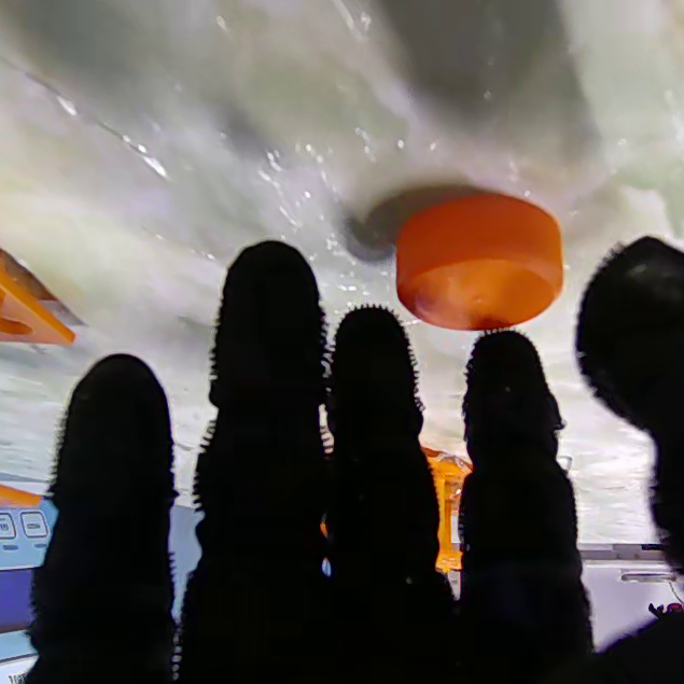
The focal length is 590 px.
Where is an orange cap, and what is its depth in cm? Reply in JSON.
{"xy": [480, 261], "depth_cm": 10.9}
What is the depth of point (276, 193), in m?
0.112
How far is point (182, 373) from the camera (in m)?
0.214
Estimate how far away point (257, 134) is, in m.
0.097
